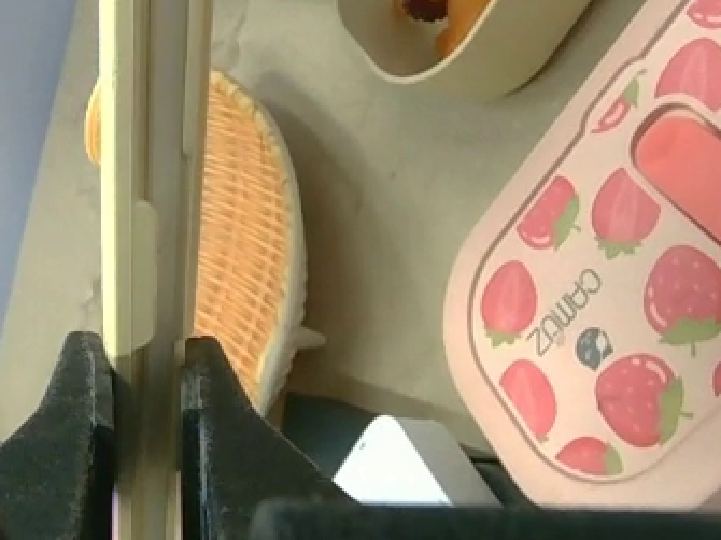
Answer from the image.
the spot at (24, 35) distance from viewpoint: 77.1 centimeters
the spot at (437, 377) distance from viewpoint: 37.5 centimeters
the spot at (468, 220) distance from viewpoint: 37.6 centimeters
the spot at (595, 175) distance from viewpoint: 26.9 centimeters
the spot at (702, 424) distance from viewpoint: 23.6 centimeters
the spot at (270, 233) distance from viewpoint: 46.2 centimeters
